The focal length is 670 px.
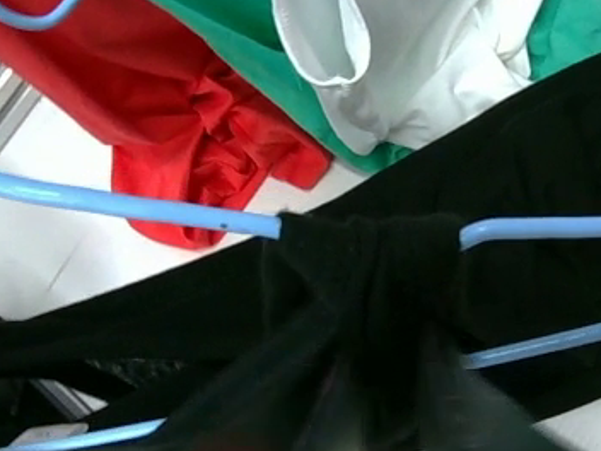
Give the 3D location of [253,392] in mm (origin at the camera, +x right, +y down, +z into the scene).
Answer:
(-7, 25, 100)

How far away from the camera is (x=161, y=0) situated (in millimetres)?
337

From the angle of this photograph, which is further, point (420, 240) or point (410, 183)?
point (410, 183)

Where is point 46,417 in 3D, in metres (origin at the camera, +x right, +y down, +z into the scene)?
(-0.192, 0.147, 0.530)

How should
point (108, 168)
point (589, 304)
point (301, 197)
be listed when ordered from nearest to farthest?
point (589, 304) → point (301, 197) → point (108, 168)

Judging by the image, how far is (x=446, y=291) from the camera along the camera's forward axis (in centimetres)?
12.4

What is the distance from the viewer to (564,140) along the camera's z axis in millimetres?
378

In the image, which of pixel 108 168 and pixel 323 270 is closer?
pixel 323 270

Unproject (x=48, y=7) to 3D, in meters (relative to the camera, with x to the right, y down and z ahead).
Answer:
(-0.136, -0.119, 0.393)

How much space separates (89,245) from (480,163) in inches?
13.94

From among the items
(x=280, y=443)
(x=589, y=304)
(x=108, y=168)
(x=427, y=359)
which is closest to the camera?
(x=280, y=443)

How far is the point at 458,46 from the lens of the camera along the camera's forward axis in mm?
414

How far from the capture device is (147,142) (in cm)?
49.2

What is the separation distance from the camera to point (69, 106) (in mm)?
446

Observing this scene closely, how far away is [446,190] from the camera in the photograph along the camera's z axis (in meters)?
0.40

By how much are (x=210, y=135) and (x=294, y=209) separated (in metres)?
0.08

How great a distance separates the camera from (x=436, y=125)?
426mm

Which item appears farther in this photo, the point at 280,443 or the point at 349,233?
the point at 349,233

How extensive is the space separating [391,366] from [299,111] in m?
0.31

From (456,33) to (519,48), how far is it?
0.04 m

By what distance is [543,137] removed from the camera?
0.38 meters

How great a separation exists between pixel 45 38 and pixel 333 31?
0.18m

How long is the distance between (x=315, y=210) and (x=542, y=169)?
0.16m
